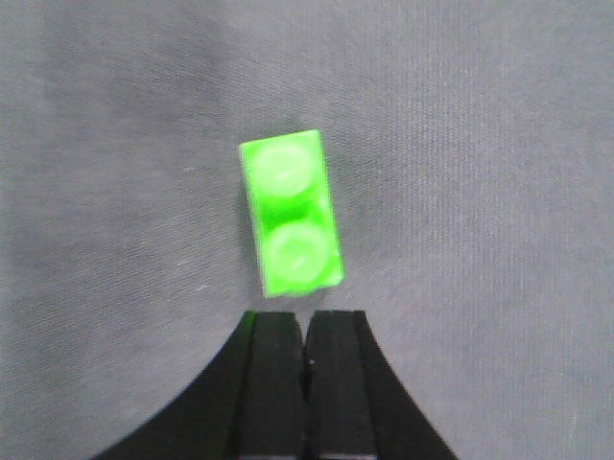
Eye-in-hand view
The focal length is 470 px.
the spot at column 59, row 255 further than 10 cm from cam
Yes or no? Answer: Yes
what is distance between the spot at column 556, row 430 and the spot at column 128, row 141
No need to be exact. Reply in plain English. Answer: Around 25 cm, point to point.
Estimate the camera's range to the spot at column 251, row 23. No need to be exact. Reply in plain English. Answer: Approximately 23 cm.
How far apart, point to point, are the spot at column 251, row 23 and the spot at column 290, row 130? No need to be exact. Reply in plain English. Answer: Close to 5 cm.
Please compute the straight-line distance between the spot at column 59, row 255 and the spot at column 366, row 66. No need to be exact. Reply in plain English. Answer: They're about 17 cm apart.
